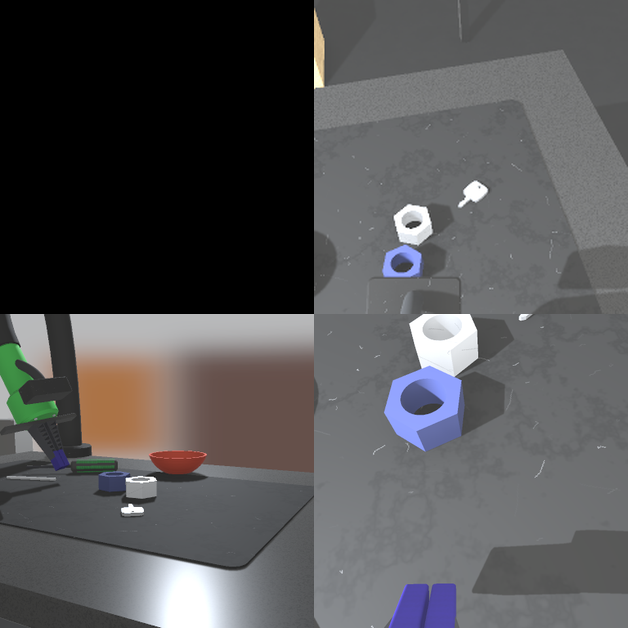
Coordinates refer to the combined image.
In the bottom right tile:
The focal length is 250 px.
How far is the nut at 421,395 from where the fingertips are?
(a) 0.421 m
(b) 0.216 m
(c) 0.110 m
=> c
